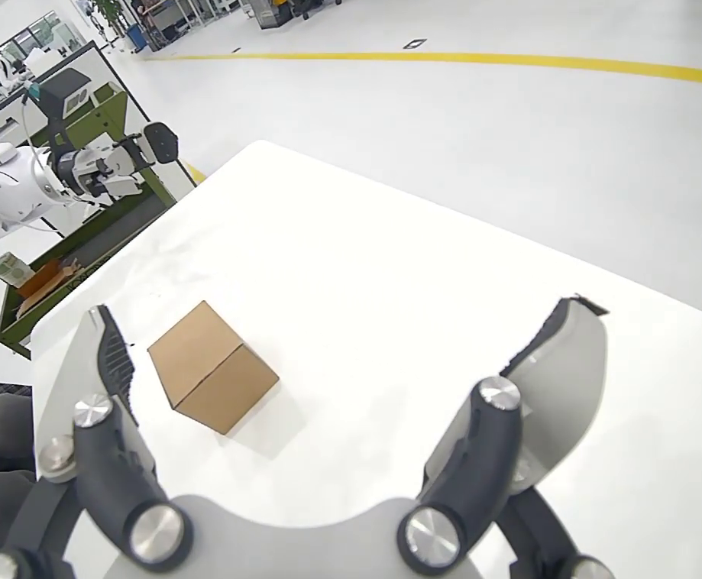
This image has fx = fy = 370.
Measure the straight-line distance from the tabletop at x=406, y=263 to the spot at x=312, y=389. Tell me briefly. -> Best guess: 17 cm.
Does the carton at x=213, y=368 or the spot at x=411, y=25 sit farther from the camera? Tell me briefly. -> The spot at x=411, y=25 is further.
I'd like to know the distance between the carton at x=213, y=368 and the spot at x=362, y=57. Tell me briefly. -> ~259 cm
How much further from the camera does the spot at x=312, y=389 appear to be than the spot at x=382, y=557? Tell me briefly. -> Just about 31 cm.
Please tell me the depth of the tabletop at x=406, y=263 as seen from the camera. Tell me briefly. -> Estimated at 42 cm.
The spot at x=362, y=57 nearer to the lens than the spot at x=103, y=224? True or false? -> false
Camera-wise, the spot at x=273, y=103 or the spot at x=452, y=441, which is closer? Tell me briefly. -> That's the spot at x=452, y=441.
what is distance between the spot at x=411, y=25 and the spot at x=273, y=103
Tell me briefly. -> About 107 cm apart.
